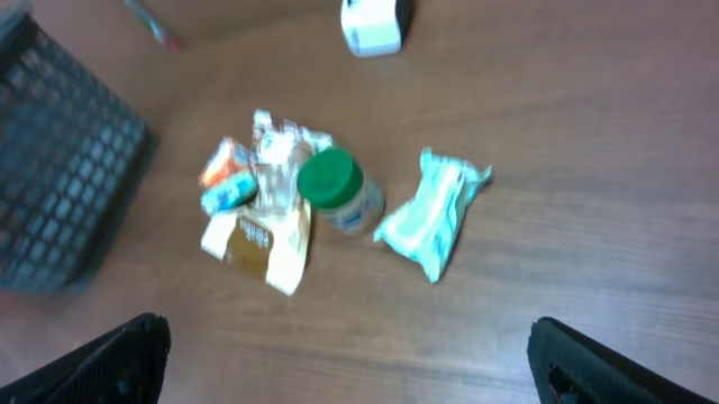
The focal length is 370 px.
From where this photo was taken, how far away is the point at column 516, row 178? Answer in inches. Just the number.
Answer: 14.4
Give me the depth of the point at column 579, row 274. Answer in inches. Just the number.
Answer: 11.8
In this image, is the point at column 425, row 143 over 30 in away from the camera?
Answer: no
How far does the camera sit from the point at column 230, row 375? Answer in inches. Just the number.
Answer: 15.9
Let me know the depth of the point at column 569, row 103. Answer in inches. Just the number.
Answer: 14.8
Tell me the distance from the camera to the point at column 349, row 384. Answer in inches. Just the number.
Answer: 13.4
